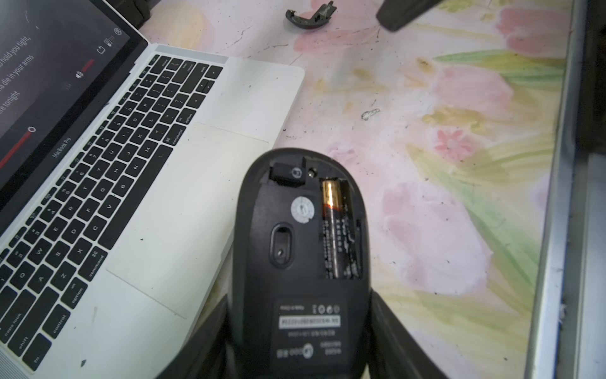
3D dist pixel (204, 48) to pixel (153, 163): 0.16 meters
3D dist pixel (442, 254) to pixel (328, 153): 0.11 meters
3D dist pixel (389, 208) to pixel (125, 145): 0.25 meters
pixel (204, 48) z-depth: 0.26 meters
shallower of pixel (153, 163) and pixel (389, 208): pixel (389, 208)
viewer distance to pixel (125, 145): 0.21 meters
